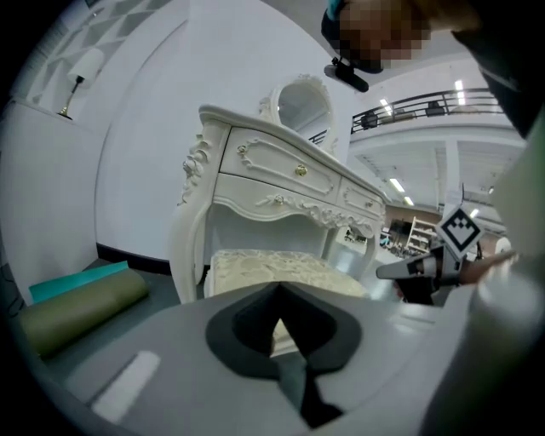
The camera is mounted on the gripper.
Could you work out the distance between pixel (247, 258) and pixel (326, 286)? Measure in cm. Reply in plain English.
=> Between pixel (247, 258) and pixel (326, 286), the distance is 18.0cm.
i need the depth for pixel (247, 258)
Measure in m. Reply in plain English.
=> Pixel (247, 258) appears at a camera distance of 0.277m.
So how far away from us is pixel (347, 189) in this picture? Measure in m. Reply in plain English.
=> Relative to the camera, pixel (347, 189) sits at a depth of 0.451m.
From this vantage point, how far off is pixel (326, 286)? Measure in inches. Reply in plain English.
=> Measured from the camera, pixel (326, 286) is 9.2in away.
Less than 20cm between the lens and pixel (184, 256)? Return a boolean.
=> false
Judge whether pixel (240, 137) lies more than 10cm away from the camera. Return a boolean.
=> true
